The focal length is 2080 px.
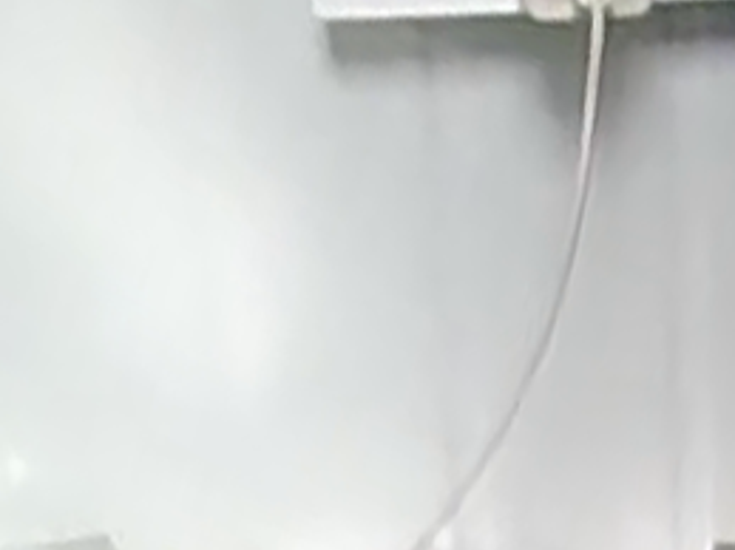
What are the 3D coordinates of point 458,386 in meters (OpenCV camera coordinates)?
(0.040, 0.049, 0.916)

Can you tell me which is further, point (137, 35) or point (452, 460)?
point (452, 460)

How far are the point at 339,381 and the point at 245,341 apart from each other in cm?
4.5

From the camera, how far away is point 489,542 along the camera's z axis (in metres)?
0.891

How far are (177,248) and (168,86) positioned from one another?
75 millimetres

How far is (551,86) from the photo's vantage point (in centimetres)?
81.3

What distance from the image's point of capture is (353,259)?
0.879m

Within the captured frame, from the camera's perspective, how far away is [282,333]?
0.887m

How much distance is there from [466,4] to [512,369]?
0.646 ft

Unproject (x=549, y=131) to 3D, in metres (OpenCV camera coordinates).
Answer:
(0.073, -0.058, 0.839)

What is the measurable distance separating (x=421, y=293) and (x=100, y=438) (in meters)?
0.156

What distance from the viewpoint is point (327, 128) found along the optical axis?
0.842m

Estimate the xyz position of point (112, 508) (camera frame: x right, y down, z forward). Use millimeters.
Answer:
(-113, 104, 941)

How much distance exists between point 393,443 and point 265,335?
0.258 ft

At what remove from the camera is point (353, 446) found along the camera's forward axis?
91.7 centimetres

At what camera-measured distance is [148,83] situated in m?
0.835

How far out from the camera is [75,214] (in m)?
0.873

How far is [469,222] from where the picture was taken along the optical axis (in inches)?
34.32

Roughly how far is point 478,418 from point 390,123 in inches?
6.16

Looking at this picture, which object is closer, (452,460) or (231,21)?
(231,21)
